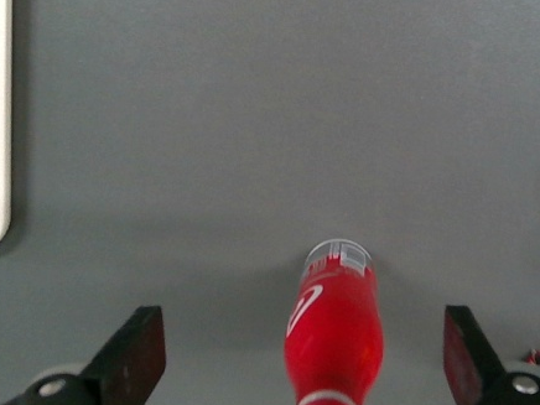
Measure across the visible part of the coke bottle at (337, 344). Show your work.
Physical size ≈ 5.1 cm
Edges: (284, 344), (383, 344)
Size in the image = 383 − 284 = 99 px
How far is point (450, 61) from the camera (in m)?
0.337
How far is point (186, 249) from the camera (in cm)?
35.7
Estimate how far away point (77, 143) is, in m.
0.349
